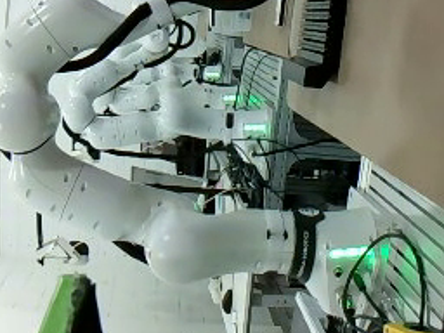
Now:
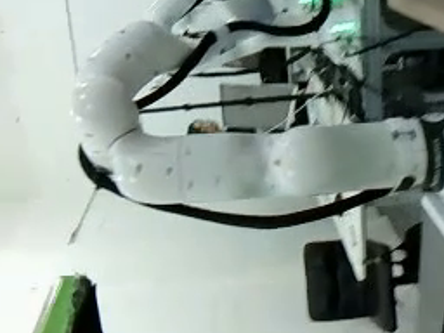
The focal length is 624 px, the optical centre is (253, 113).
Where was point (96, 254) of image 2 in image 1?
out of view
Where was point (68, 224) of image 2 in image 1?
out of view
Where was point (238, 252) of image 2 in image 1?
out of view
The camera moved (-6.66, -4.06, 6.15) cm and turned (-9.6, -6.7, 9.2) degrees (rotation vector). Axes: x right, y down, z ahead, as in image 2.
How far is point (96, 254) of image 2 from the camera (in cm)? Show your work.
In image 1: out of view, so can't triangulate
Depth ≈ 479.0 cm
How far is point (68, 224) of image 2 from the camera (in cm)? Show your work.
In image 1: out of view, so can't triangulate
Depth ≈ 528.5 cm
